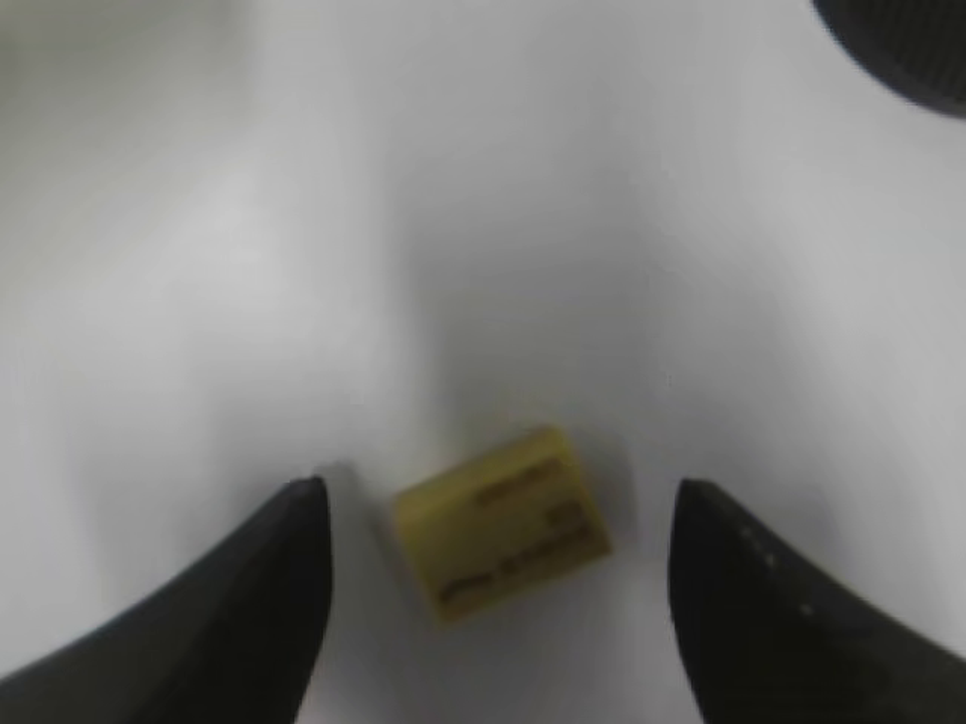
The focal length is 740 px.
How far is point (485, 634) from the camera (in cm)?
13.5
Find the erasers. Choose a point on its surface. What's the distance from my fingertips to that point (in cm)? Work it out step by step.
Where the fingertips would meet: at (497, 530), depth ≈ 12.0 cm
Erasers: at (503, 522), depth ≈ 12.3 cm
Forward = object depth - fingertip depth = 12.3 - 12.0 = 0.3 cm
Right of the fingertips ≈ 0.1 cm
Down from the fingertips ≈ -0.1 cm
Straight-line distance = sqrt(forward^2 + right^2 + down^2) = sqrt(0.3^2 + 0.1^2 + (-0.1)^2) = 0.3 cm
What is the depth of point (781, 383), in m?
0.13
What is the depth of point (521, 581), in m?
0.12
